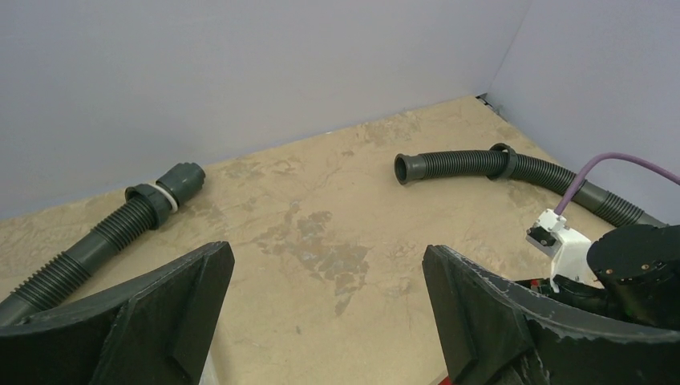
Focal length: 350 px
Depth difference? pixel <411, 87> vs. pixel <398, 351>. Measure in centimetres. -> 29.3 cm
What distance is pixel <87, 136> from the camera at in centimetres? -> 46.6 cm
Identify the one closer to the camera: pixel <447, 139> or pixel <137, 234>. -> Pixel <137, 234>
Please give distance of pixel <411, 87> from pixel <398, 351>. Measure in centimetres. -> 52.1 cm
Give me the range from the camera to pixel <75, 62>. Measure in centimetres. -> 39.9 cm
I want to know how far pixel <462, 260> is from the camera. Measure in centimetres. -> 12.0 cm
